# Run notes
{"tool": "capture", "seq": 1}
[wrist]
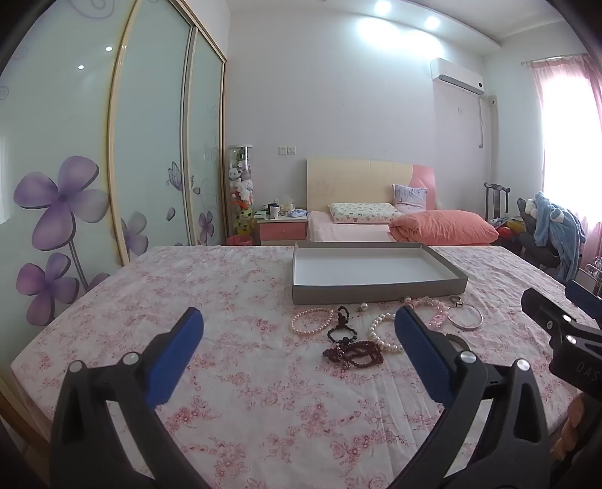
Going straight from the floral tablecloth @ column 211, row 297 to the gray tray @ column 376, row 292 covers twenty-seven centimetres.
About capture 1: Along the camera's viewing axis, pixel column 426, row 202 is two hundred twenty-eight centimetres out.
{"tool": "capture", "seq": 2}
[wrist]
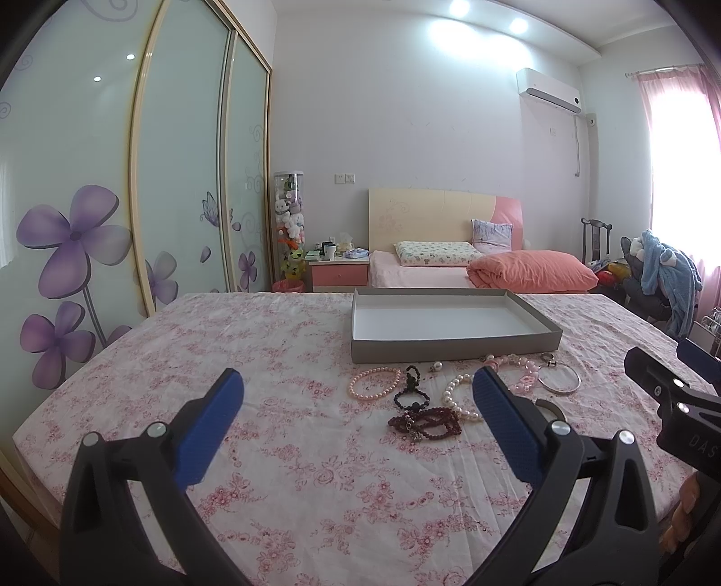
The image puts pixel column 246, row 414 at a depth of twenty-five centimetres.
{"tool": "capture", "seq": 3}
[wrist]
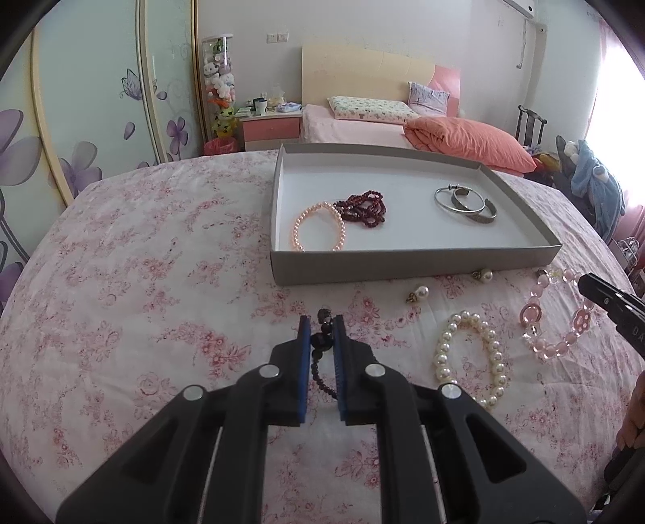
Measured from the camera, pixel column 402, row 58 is one hundred forty-nine centimetres away.
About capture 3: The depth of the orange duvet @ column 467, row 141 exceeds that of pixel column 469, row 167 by sixty-one centimetres.
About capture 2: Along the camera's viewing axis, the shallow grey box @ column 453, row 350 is thirty-four centimetres out.
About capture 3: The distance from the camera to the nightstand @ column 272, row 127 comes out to one hundred sixty-three centimetres.
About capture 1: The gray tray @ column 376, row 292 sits thirty-four centimetres from the camera.
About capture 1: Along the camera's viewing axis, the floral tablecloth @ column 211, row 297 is thirty-seven centimetres out.
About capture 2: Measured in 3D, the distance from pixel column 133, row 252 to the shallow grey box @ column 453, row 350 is one hundred one centimetres.
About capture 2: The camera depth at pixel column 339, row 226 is two hundred thirty-seven centimetres.
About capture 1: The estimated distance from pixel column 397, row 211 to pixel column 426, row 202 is fifty-eight centimetres.
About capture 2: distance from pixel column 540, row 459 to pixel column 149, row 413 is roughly thirty-five centimetres
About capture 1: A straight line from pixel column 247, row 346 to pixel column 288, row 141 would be two hundred twenty-nine centimetres long.
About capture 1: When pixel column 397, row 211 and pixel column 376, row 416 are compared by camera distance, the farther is pixel column 397, row 211.
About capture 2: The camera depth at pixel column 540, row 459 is six centimetres.
